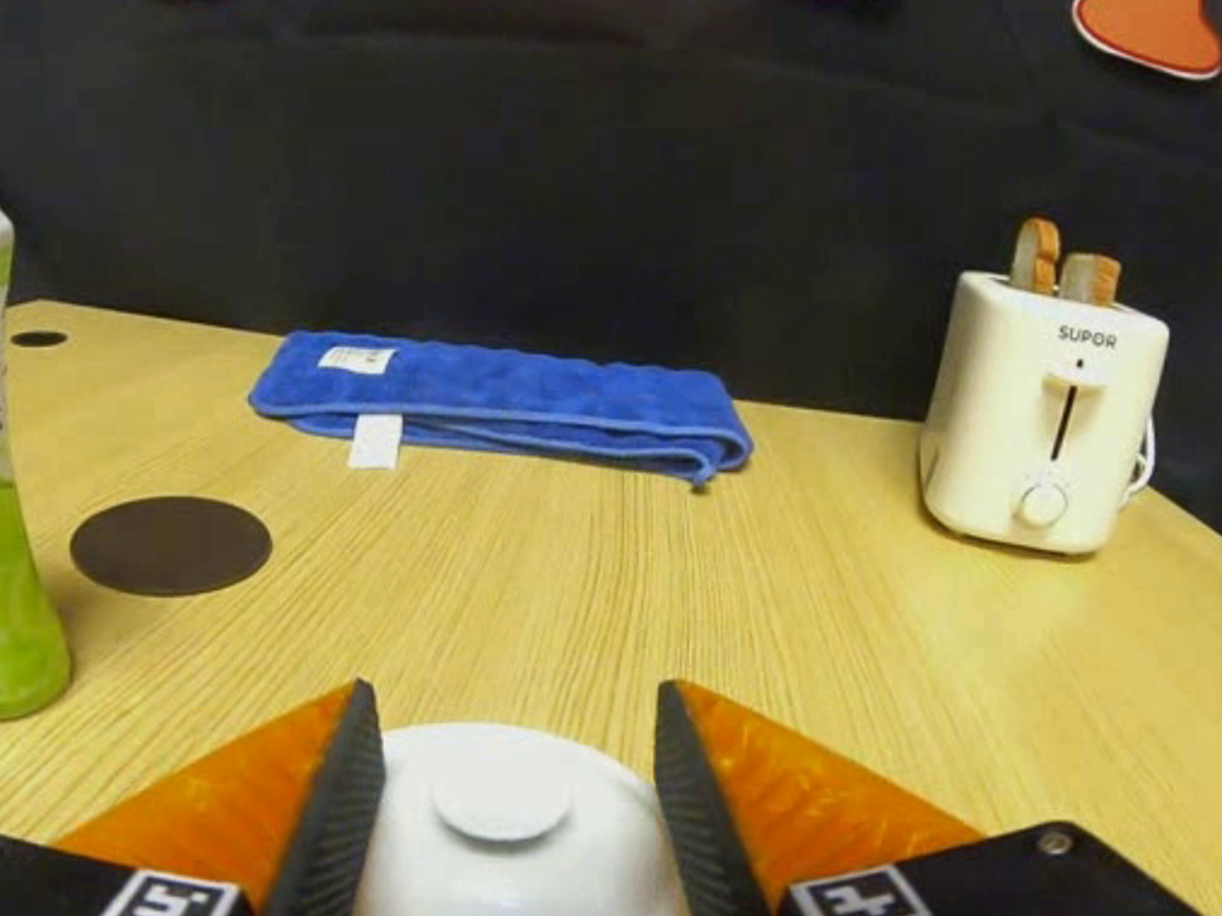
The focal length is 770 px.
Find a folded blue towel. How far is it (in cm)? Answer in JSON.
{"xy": [502, 403], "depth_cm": 53.5}
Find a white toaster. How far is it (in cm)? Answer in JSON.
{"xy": [1044, 415], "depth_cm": 35.8}
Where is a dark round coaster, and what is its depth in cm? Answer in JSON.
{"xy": [169, 545], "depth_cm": 32.9}
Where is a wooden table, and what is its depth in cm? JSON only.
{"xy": [888, 680], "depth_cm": 26.3}
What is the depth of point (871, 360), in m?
0.62
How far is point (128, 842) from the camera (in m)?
0.08
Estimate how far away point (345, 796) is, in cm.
10.5
